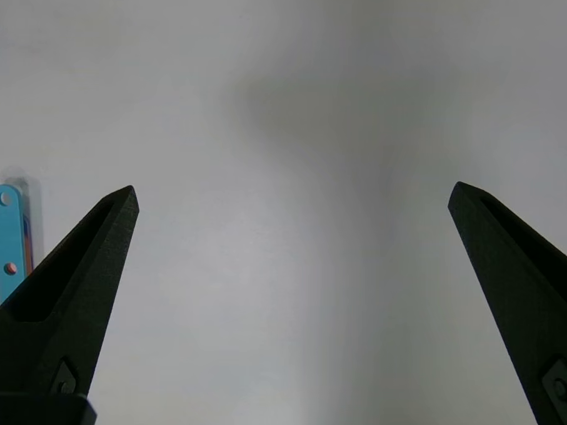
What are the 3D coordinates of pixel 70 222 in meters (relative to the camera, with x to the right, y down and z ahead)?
(-0.151, 0.007, 0.281)

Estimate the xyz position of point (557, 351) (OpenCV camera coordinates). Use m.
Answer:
(0.054, 0.027, 0.082)

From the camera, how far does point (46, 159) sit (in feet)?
0.90

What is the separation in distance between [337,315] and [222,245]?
94mm

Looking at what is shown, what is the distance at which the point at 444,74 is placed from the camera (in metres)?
0.26

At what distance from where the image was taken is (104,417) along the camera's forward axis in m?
0.30

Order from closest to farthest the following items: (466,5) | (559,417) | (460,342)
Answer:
(559,417) < (466,5) < (460,342)

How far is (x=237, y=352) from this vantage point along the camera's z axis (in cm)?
29.2

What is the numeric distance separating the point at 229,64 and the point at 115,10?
8.1 centimetres

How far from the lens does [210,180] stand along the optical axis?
27.4 centimetres

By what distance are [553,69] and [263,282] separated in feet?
0.76

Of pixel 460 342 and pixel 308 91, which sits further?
pixel 460 342

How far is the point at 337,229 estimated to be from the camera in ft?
0.91

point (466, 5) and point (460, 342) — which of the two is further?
point (460, 342)

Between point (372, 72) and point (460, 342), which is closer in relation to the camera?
point (372, 72)

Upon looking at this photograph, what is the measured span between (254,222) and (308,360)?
107mm

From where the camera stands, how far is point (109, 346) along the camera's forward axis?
29.3 cm

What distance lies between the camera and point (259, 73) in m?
0.26

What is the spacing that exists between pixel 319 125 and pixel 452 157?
0.09 meters

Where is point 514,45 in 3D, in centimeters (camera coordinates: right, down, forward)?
(14.3, -10.4, 26.0)

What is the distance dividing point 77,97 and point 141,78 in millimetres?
46

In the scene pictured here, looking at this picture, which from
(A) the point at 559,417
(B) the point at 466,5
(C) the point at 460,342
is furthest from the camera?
(C) the point at 460,342

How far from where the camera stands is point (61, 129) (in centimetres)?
27.0
